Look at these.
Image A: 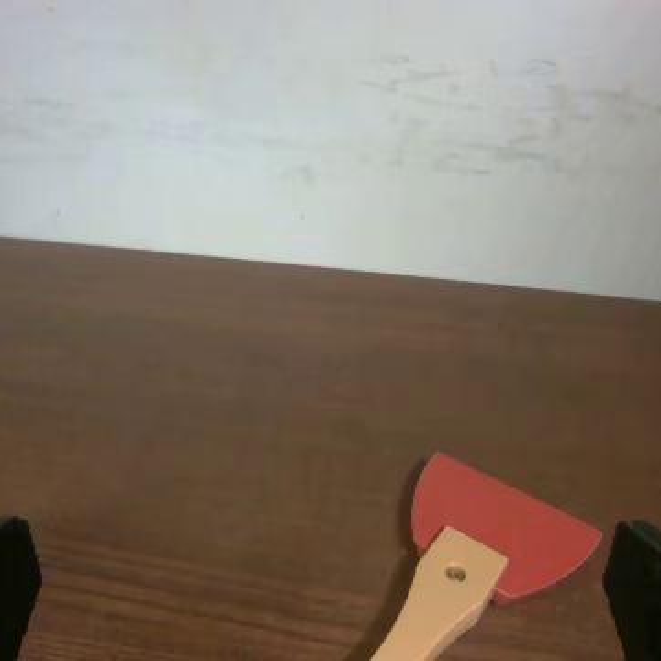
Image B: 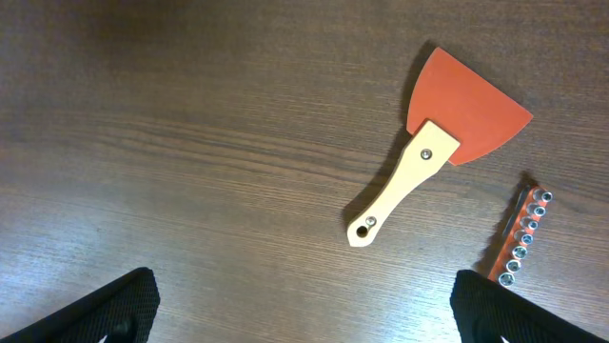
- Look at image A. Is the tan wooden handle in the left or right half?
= right
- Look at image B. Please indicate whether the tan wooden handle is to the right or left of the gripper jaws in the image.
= right
